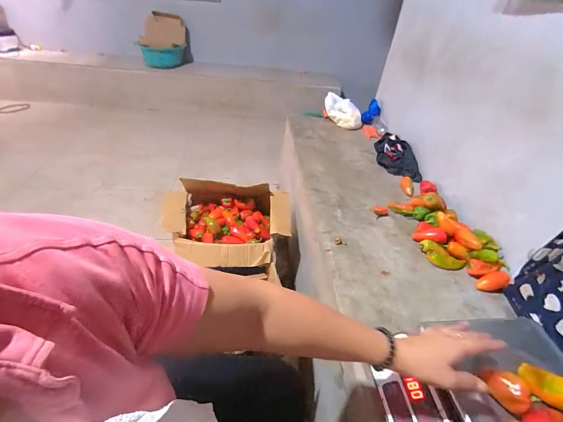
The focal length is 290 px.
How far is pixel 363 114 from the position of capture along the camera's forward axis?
1414 mm

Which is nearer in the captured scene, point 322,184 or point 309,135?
point 322,184

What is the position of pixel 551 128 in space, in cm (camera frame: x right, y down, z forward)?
(57.3, -17.4, 60.9)

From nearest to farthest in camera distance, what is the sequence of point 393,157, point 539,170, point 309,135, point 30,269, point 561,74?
point 30,269 → point 561,74 → point 539,170 → point 393,157 → point 309,135

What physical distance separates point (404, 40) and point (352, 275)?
91.6 centimetres

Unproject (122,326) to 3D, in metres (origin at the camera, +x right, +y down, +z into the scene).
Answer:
(-0.112, 0.082, 0.203)

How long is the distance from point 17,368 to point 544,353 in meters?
0.649

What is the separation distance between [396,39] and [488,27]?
1.383 ft

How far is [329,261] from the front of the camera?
73.1 centimetres

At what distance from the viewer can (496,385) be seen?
1.298ft

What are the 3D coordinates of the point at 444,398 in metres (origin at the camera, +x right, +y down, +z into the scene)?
(0.239, 0.275, 0.420)

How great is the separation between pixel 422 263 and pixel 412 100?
723 millimetres

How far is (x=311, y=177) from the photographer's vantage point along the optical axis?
3.317ft

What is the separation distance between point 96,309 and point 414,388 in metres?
0.476

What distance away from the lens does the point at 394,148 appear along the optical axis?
1.097 meters

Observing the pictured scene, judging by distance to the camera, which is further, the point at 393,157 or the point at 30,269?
the point at 393,157

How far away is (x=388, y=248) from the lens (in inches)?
30.61

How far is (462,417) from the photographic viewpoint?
0.398 meters

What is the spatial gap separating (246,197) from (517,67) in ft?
2.886

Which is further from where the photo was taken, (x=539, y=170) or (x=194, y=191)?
(x=194, y=191)

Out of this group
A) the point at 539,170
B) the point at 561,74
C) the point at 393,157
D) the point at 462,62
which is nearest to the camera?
the point at 561,74

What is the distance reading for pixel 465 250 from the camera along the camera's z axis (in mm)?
750

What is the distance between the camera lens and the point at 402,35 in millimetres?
1075
